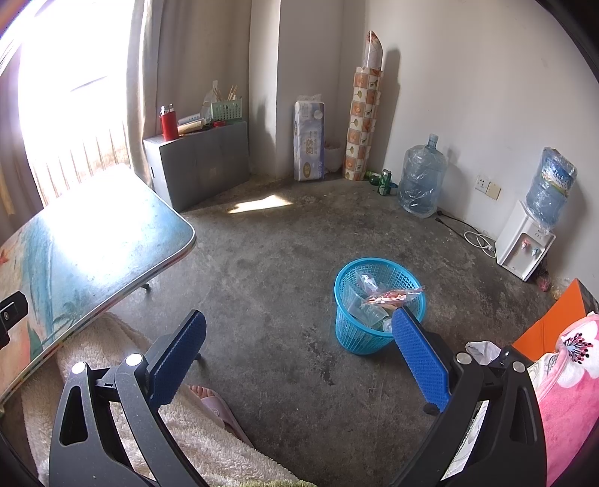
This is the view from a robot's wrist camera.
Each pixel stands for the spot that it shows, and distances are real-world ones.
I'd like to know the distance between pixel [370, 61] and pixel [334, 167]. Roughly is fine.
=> approx 799 millimetres
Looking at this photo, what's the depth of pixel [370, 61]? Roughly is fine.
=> About 1000 millimetres from the camera.
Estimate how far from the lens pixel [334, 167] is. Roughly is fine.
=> Around 1539 millimetres.
